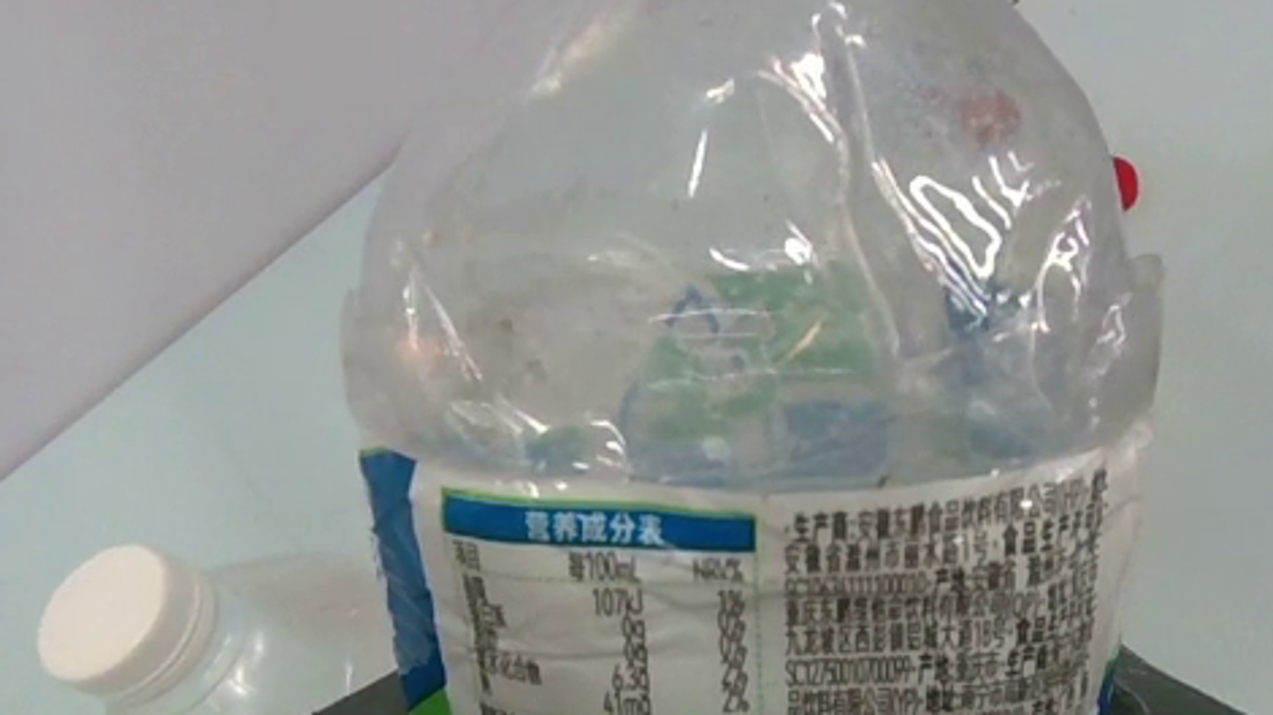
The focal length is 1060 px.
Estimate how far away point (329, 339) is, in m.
0.638
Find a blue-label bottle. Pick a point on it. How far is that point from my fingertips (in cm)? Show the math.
Where the fingertips would meet: pixel (784, 603), depth ≈ 14.9 cm
Blue-label bottle: pixel (762, 496), depth ≈ 7.3 cm
Forward = object depth - fingertip depth = 7.3 - 14.9 = -7.6 cm
Right of the fingertips ≈ -0.1 cm
Down from the fingertips ≈ -1.6 cm
Distance = √(forward² + right² + down²) = √((-7.6)² + (-0.1)² + (-1.6)²) = 7.8 cm
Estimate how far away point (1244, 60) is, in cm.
56.6
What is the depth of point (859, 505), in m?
0.073
